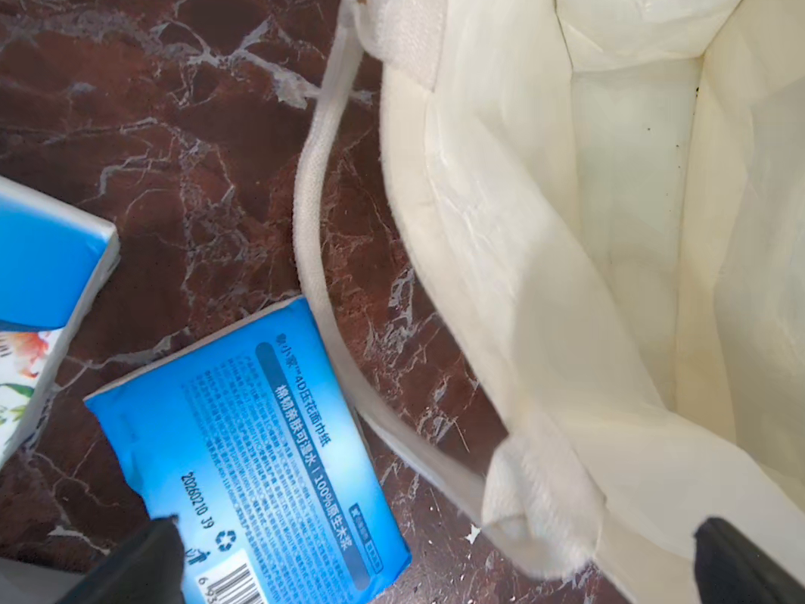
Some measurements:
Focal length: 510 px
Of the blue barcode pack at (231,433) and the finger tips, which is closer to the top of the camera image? The blue barcode pack at (231,433)
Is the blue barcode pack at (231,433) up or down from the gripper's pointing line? Down
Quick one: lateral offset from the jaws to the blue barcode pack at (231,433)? 8.7 cm to the left
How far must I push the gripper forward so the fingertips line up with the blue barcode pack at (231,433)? Approximately 9.4 cm
